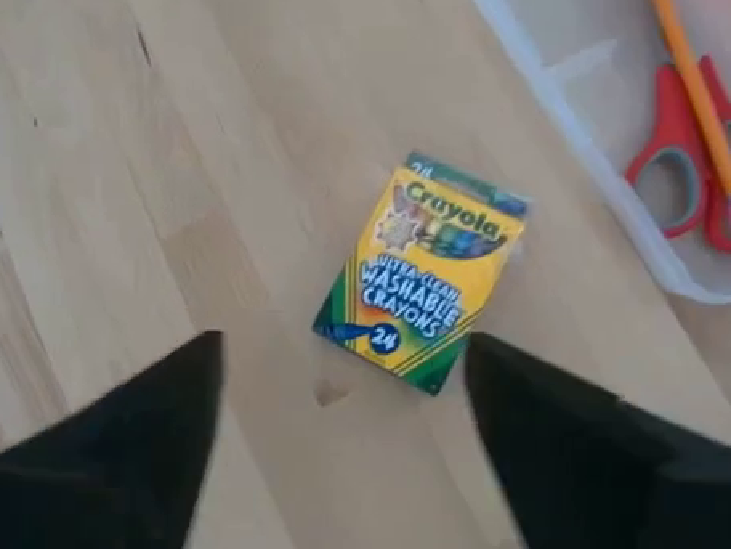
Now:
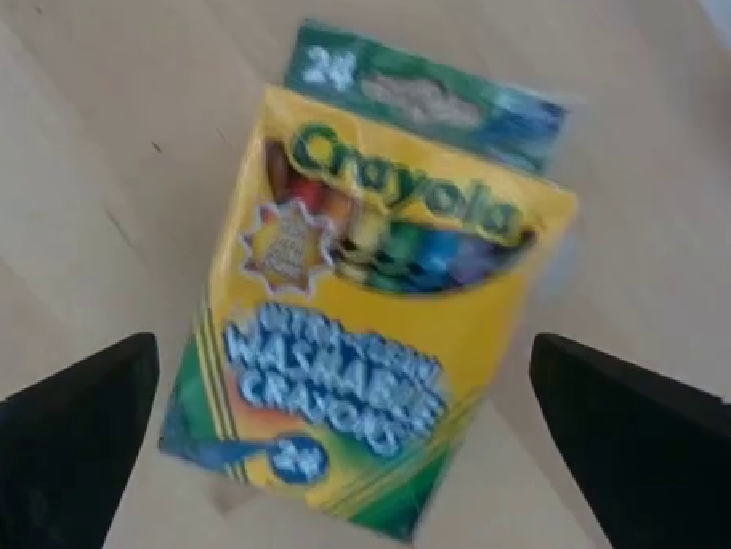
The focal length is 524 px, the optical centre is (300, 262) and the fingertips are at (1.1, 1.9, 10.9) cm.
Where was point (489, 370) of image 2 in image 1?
[483, 298]
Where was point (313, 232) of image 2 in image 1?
[409, 225]
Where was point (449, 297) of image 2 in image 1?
[467, 260]
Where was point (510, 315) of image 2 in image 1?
[494, 273]
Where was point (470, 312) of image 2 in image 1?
[476, 268]
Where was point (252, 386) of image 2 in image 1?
[369, 294]
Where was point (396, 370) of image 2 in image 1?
[440, 293]
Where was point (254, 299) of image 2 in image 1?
[378, 252]
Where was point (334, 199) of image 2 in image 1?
[420, 212]
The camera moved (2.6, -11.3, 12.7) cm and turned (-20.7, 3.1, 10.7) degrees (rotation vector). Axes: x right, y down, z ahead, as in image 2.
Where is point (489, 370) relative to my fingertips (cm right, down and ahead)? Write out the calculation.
Match in image 1: (483, 298)
Lens distortion: small
Without the rotation = (483, 298) rotated by (20.7, -3.1, -10.7) degrees = (446, 72)
Parallax in y = 72 − 370 = -298 px
Pixels from centre = 72 − 262 = -190 px
Depth = (focal length × move down − pixels from centre × move ahead) / parallax = (524 × (-11.3) − (-190) × 12.7) / (-298) = (-5921.2 − (-2413)) / (-298) = -3508.2 / (-298) = 11.8 cm
Right of the camera = (x − centre x) × depth / focal length = (489 − 300) × 11.8 / 524 = 4.3 cm
Down from the camera = (y − centre y) × depth / focal length = (370 − 262) × 11.8 / 524 = 2.4 cm
From the fingertips = (right, down, depth) − fingertips = (4.3, 2.4, 11.8) − (1.1, 1.9, 10.9) = (3.2, 0.5, 0.9) cm
Is that point where the fingertips would close? maybe
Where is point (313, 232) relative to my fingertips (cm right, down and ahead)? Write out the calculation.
Match in image 1: (409, 225)
Lens distortion: small
Without the rotation = (409, 225) rotated by (20.7, -3.1, -10.7) degrees = (361, 3)
Parallax in y = 3 − 232 = -229 px
Pixels from centre = 3 − 262 = -259 px
Depth = (focal length × move down − pixels from centre × move ahead) / parallax = (524 × (-11.3) − (-259) × 12.7) / (-229) = (-5921.2 − (-3289.3)) / (-229) = -2631.9 / (-229) = 11.5 cm
Right of the camera = (x − centre x) × depth / focal length = (313 − 300) × 11.5 / 524 = 0.3 cm
Down from the camera = (y − centre y) × depth / focal length = (232 − 262) × 11.5 / 524 = -0.7 cm
From the fingertips = (right, down, depth) − fingertips = (0.3, -0.7, 11.5) − (1.1, 1.9, 10.9) = (-0.8, -2.6, 0.6) cm
Is that point where the fingertips would close? no
